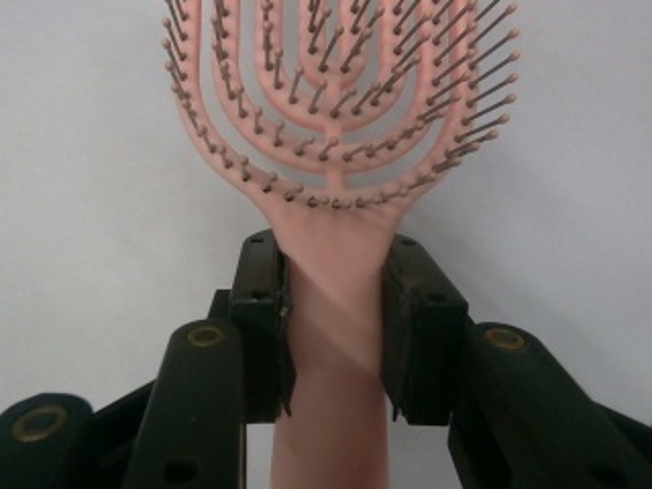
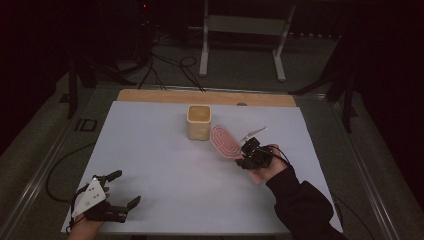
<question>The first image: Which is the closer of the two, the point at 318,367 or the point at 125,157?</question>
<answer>point at 318,367</answer>
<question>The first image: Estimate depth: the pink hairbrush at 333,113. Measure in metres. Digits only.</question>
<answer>0.079</answer>
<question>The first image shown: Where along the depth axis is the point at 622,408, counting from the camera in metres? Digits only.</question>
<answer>0.168</answer>
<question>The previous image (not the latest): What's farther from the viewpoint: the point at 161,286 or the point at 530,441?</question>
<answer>point at 161,286</answer>
